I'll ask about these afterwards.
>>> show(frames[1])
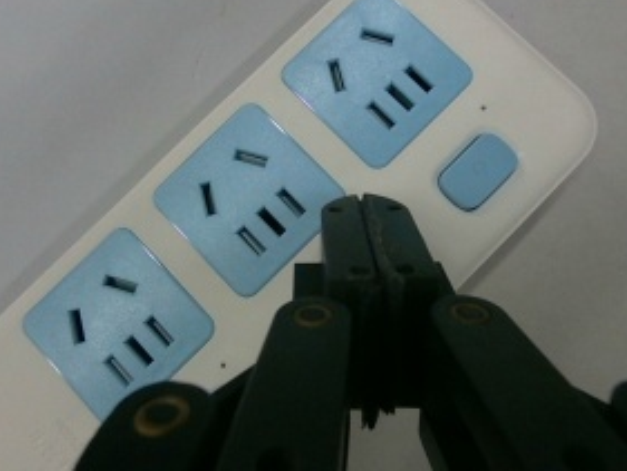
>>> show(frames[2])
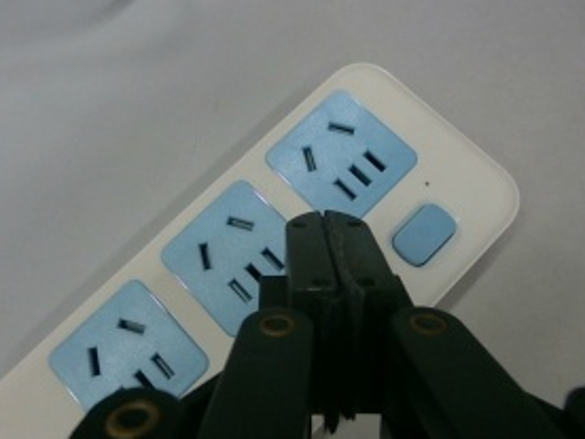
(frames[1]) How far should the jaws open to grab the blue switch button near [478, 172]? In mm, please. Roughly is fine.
12

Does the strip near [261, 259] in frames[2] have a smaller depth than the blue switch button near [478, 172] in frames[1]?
No

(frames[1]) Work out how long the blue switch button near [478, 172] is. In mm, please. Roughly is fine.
18

